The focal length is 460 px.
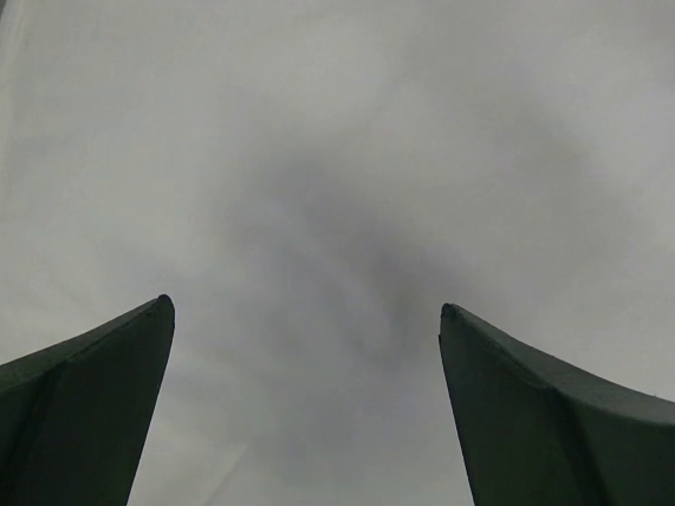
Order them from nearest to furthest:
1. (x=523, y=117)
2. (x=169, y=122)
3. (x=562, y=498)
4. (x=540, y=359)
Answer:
(x=562, y=498) < (x=540, y=359) < (x=169, y=122) < (x=523, y=117)

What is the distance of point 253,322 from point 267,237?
4.6 centimetres

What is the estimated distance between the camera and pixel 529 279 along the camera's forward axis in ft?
0.851

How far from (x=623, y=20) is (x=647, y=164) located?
0.076m

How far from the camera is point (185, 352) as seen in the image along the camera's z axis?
240 mm

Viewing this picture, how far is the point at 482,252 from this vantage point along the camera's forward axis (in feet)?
0.830

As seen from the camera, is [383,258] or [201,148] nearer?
[201,148]

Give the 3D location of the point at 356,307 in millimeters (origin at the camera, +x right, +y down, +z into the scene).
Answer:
(10, 29, 249)

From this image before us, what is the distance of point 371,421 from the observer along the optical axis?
0.262m

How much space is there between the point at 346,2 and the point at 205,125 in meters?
0.090

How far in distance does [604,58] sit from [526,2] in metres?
0.051

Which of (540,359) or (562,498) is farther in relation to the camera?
(540,359)

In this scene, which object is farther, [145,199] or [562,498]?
[145,199]

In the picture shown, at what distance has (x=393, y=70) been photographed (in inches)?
9.05

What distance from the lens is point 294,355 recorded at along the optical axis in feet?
0.817

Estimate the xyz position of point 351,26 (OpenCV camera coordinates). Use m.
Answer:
(0.007, -0.109, 0.223)

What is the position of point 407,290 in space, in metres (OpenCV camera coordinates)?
(0.037, 0.020, 0.251)

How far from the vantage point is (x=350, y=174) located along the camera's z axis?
0.774 ft

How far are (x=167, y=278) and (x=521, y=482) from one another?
19.2 cm

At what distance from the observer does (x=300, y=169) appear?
0.762ft

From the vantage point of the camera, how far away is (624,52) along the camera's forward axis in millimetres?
244

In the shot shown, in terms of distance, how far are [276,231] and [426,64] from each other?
0.112m

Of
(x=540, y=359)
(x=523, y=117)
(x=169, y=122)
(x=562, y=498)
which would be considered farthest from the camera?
(x=523, y=117)
